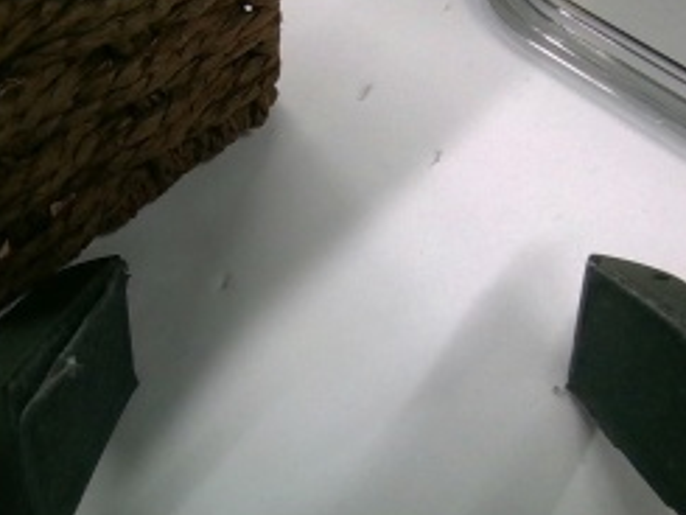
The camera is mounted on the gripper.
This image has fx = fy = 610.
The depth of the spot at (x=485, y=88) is 13.5 cm.
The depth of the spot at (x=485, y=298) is 11.1 cm.
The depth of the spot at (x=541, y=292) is 11.2 cm.
